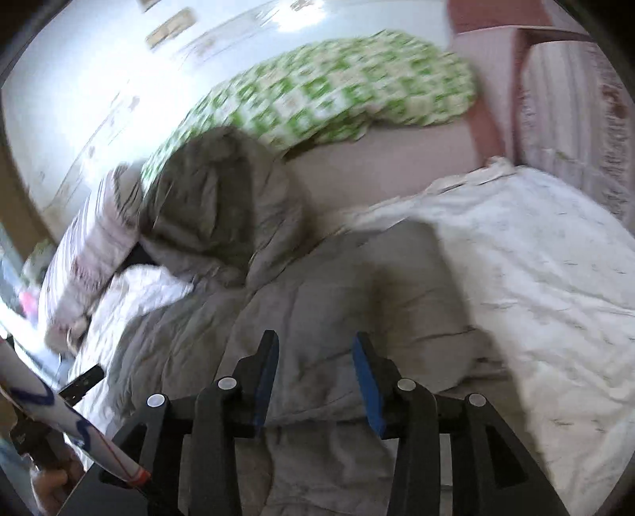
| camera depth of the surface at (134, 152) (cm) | 59.1 |
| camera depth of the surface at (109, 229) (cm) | 46.0 |
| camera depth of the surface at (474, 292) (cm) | 22.4 |
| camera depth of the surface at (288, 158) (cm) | 39.2 |
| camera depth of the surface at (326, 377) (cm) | 16.3 |
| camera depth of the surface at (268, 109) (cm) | 29.7 |
